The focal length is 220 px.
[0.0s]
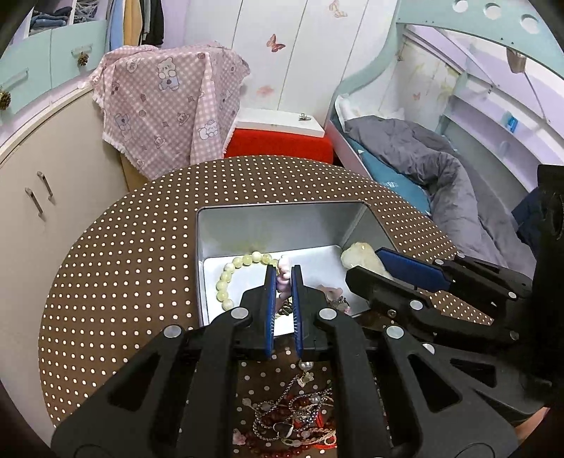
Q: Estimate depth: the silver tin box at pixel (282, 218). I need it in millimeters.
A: approx. 170 millimetres
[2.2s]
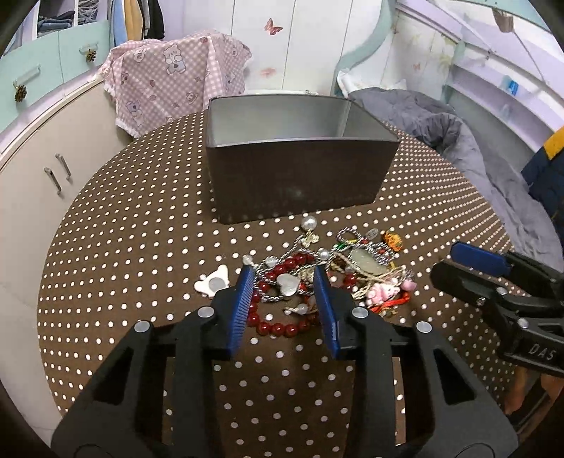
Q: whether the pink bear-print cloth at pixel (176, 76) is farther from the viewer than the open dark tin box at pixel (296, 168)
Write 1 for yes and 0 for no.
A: 1
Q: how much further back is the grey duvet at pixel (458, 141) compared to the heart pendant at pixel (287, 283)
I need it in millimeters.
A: approx. 539 millimetres
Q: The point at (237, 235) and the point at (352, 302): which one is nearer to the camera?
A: the point at (352, 302)
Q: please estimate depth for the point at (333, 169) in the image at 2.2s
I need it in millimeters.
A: approx. 147 millimetres
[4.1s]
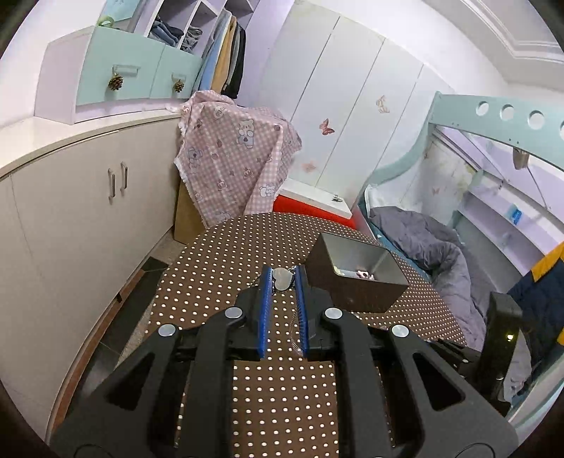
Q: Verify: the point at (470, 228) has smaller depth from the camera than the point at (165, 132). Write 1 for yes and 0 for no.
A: 0
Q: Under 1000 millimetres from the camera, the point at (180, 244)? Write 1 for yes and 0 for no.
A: 0
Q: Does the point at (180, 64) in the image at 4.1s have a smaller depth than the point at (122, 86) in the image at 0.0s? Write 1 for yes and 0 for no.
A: 0
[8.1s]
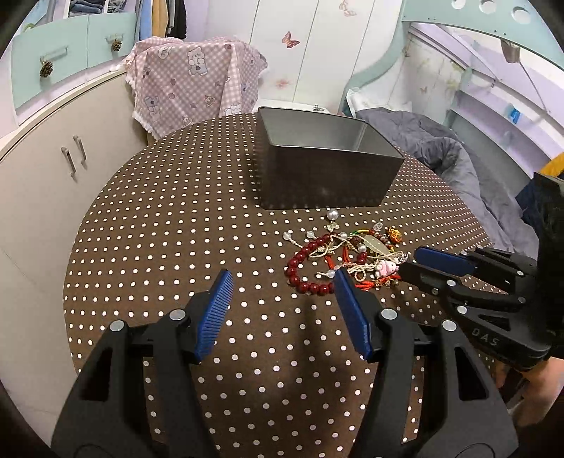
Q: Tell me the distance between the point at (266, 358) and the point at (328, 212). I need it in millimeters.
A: approx. 139 millimetres
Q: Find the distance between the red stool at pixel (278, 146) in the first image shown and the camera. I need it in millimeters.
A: approx. 1260 millimetres
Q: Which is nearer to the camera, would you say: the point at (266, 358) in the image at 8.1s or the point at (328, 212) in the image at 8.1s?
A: the point at (266, 358) in the image at 8.1s
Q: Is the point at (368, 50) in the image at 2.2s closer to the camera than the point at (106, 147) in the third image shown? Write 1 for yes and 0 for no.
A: 0
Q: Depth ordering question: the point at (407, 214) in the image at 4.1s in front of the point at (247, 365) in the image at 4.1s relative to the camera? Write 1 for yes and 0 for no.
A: 0
